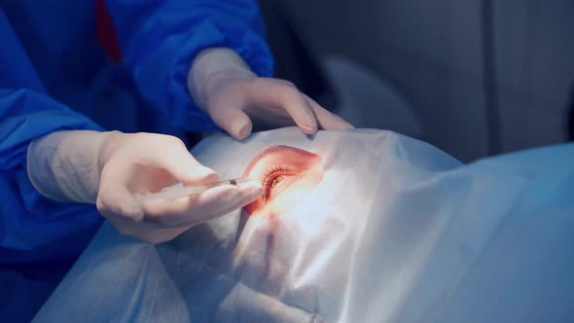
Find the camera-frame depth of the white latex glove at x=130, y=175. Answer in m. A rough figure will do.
Approximately 0.68 m.
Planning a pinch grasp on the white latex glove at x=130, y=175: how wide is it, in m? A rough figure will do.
Approximately 0.09 m.
